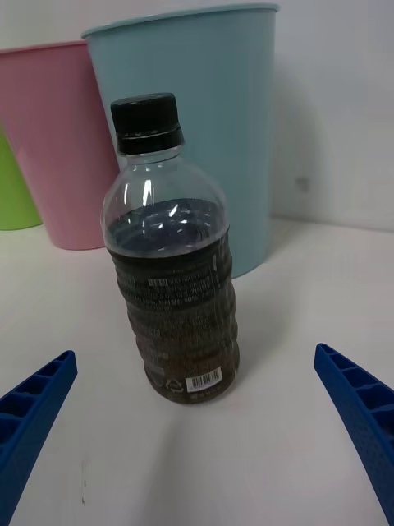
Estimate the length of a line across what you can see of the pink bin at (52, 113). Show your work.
True size ~ 21.9 cm
Opposite edges: (34, 47), (86, 248)
Size in pixels = sqrt((86 - 34)**2 + (248 - 47)**2) = 208 px
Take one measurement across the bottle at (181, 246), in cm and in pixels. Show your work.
True size ~ 6.0 cm
Opposite edges: (113, 258), (228, 239)
Size in pixels = sqrt((228 - 113)**2 + (258 - 239)**2) = 117 px
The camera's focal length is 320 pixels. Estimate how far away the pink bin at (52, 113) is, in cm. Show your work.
Depth = focal length * true size / size in pixels = 320 * 21.9 / 208 = 33.7 cm
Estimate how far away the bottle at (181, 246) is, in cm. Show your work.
Depth = focal length * true size / size in pixels = 320 * 6.0 / 117 = 16.4 cm
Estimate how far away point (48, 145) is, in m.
0.349
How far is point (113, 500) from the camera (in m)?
0.175
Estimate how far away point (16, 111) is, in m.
0.332
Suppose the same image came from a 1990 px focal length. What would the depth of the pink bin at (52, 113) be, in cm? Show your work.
Depth = focal length * true size / size in pixels = 1990 * 21.9 / 208 = 209.5 cm
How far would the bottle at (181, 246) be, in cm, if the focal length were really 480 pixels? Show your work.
Depth = focal length * true size / size in pixels = 480 * 6.0 / 117 = 24.6 cm
